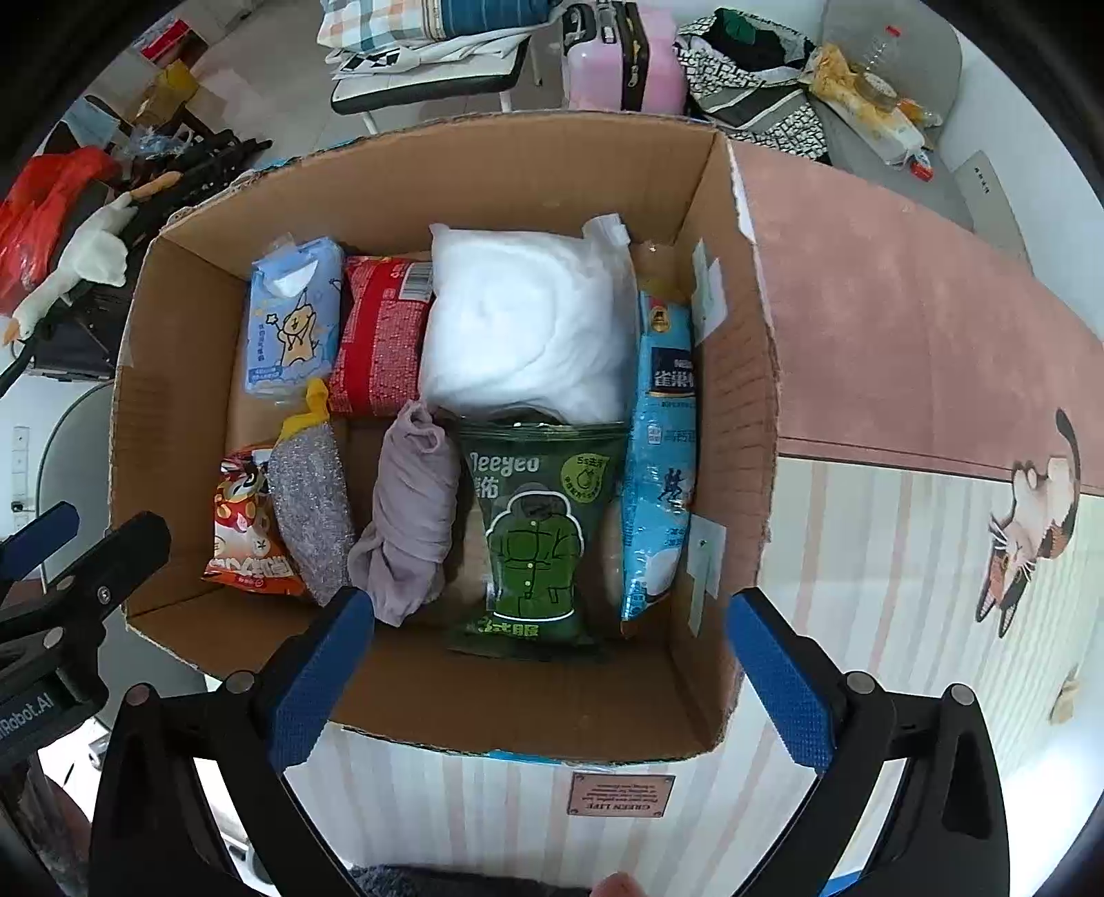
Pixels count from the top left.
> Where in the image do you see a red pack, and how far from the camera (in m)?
(379, 331), 0.206 metres
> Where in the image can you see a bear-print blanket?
I can't tell, because I don't see any bear-print blanket.
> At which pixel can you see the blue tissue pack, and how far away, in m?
(290, 318), 0.216 metres
